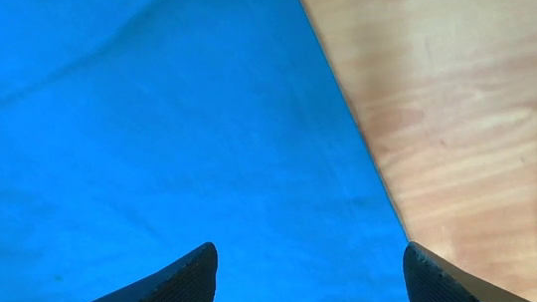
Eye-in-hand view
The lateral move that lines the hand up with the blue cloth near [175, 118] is 7 cm to the left.
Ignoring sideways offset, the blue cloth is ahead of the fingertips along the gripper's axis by 8 cm.
